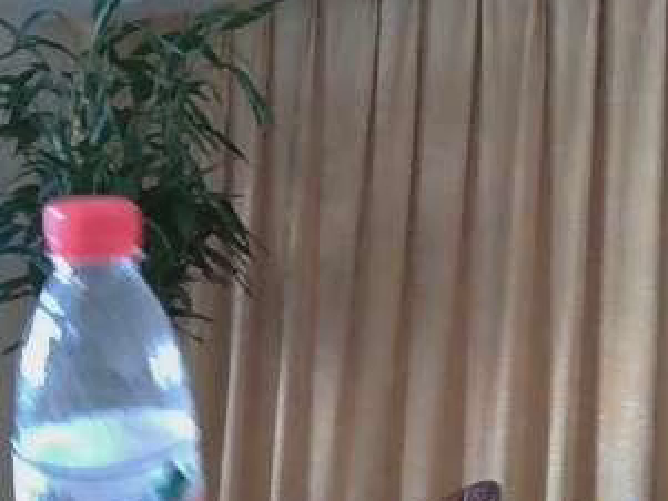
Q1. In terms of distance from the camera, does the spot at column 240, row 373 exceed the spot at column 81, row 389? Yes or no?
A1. Yes

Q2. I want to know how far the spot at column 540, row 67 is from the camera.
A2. Approx. 8.3 feet

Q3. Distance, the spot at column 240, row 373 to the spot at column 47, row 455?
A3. Approx. 8.4 feet

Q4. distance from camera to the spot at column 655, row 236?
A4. Approx. 7.5 feet

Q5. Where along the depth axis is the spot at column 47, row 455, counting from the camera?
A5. Approx. 1.0 feet

